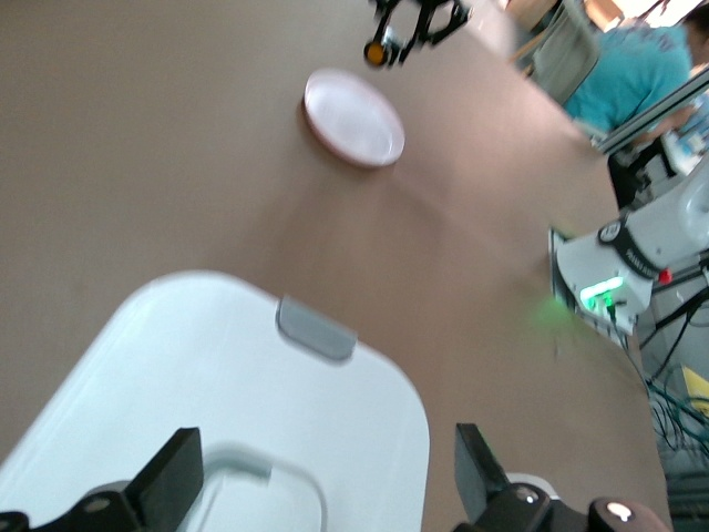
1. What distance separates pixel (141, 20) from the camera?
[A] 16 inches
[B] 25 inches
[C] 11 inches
[B]
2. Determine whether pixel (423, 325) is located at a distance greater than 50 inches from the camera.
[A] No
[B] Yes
[A]
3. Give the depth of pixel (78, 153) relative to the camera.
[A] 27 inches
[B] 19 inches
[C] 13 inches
[B]
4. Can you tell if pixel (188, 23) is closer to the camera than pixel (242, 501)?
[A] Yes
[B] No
[B]
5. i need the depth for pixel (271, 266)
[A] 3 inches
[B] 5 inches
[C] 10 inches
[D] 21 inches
[D]
